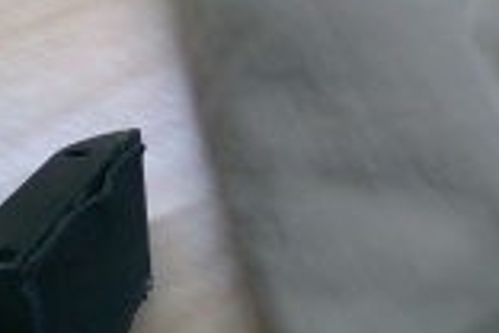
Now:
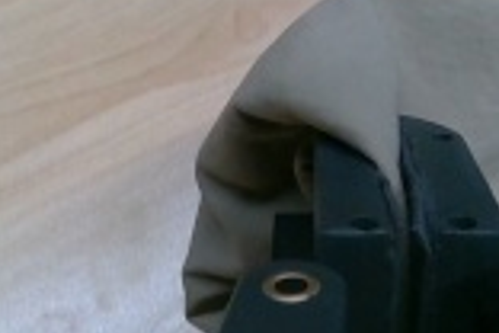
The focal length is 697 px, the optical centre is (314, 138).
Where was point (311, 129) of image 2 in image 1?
moved
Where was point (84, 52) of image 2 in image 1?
out of view
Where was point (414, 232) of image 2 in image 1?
on the gripper
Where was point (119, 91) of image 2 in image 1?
out of view
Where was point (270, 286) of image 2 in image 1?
on the gripper
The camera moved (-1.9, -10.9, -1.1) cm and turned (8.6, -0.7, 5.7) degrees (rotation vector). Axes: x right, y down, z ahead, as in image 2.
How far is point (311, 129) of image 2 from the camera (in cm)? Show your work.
Match in image 1: it moved, so can't triangulate
Depth by eye: about 10.7 cm
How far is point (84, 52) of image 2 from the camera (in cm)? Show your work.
Match in image 1: out of view, so can't triangulate
Depth by eye: about 21.7 cm
